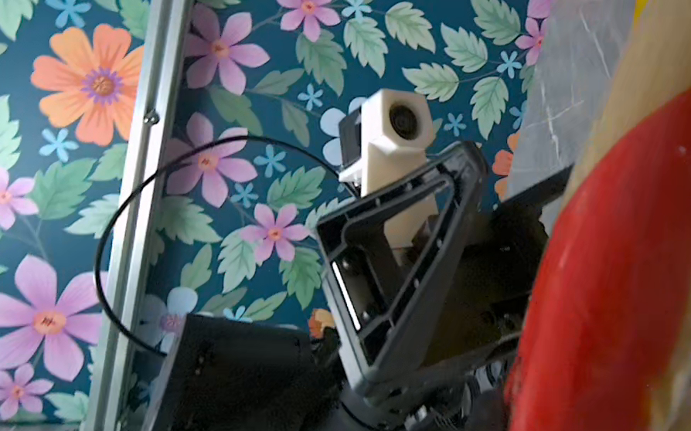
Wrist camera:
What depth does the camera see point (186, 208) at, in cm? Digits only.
70.3

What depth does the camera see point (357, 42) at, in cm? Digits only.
63.1

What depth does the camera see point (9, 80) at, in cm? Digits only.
65.0

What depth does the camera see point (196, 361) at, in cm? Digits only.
27.4

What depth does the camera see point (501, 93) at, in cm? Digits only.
64.6

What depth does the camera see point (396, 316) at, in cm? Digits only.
19.3

